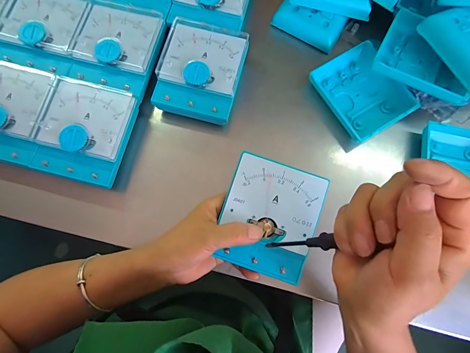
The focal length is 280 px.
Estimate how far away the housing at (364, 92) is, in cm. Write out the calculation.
Endpoints: (338, 55), (390, 125)
Physical size ≈ 11.4 cm
Size in pixels = sqrt((390 - 338)^2 + (125 - 55)^2) = 87 px
Distance from the camera = focal length * physical size / size in pixels = 280 * 11.4 / 87 = 36.7 cm
